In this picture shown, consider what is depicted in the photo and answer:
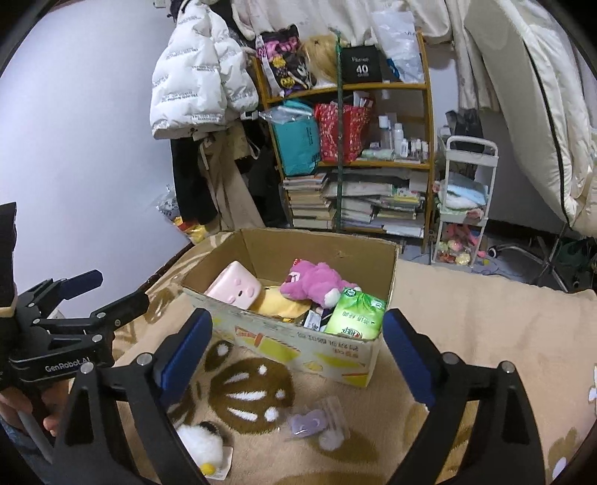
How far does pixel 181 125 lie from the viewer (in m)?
0.631

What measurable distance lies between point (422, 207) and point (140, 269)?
57.57 inches

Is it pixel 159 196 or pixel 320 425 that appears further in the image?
pixel 159 196

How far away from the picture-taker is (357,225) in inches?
41.29

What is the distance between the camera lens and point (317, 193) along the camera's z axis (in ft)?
3.353

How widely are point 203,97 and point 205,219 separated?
1.994 feet

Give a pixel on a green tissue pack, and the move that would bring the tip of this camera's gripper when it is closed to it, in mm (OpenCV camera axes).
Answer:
[356,312], offset (59, 28, 93)

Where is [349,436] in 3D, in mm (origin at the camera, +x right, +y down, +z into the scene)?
(56, 206, 184)

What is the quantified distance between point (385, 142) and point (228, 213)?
2.745ft

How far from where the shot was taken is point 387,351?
26.2cm

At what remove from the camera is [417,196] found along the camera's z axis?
2.918 feet

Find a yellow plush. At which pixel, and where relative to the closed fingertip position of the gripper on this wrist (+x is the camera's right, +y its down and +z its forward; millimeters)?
(276, 304), offset (-30, 41, 180)

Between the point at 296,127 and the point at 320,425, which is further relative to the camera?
the point at 296,127

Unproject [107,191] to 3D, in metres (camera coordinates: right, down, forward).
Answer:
(-0.929, -0.276, 0.817)

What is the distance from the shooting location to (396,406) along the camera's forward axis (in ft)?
0.653

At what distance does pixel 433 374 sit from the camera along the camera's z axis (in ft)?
0.203

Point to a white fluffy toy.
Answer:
(200,446)

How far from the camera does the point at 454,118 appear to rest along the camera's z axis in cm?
54.3

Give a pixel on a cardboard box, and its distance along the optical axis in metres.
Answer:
(299, 343), 0.208 metres

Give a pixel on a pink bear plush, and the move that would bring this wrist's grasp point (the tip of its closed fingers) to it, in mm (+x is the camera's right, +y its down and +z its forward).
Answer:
(312, 280), offset (16, 2, 144)

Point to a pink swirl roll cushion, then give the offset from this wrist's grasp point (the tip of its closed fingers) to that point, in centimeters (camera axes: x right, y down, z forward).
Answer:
(235, 285), offset (-7.9, 1.1, 14.9)

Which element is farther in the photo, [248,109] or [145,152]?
[145,152]

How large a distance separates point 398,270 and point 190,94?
82.8 cm
